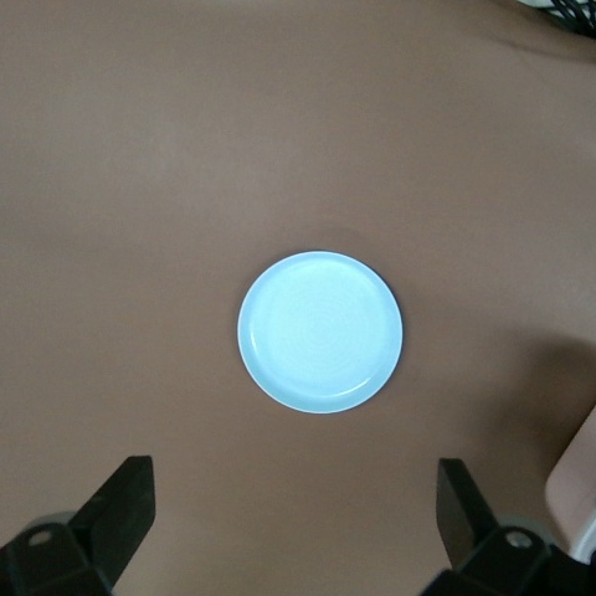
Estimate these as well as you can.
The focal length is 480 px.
Input: Where in the image do you see the blue plate, and how far from the camera (in cm)?
Output: (319, 330), 55.5 cm
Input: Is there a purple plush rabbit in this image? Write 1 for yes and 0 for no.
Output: 0
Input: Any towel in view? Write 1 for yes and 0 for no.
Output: 0
